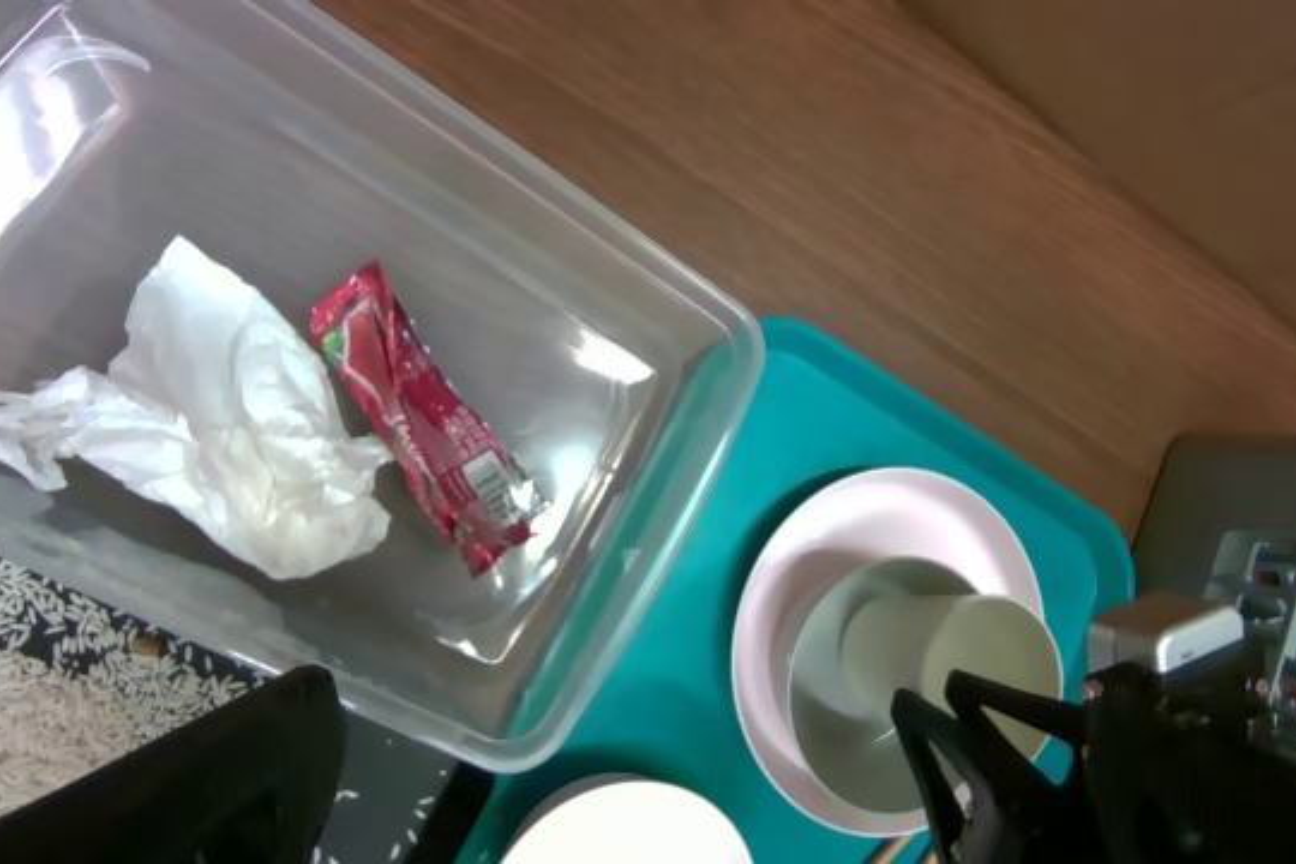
Q: I'm curious how long the red wrapper is. Measure in cm.
A: About 12.9 centimeters.
Q: How wide must the gripper open to fit around the red wrapper, in cm?
A: About 3.6 centimeters.
Q: Which object lies further away from the lens, the red wrapper or the white napkin?
A: The red wrapper.
